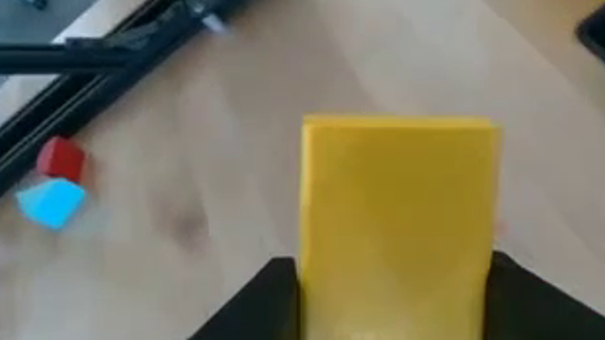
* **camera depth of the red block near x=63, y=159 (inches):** 21.1
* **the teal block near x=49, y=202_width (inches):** 1.6
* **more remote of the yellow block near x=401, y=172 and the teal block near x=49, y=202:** teal block
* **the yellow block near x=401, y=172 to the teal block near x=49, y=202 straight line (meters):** 0.491
